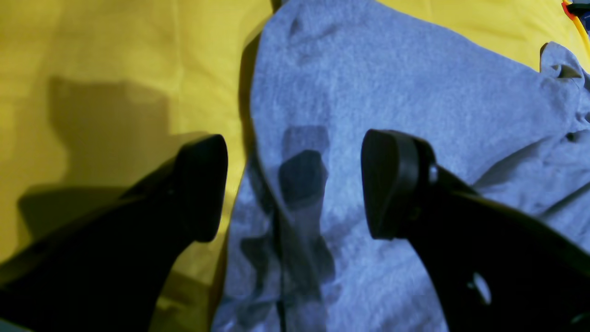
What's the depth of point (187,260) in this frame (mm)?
approx. 120 millimetres
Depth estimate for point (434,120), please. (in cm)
approx. 21.3 centimetres
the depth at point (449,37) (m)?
approx. 0.229 metres
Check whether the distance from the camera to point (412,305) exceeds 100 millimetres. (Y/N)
Y
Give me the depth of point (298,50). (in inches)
approx. 6.1 inches
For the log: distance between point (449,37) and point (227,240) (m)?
approx. 0.256 metres
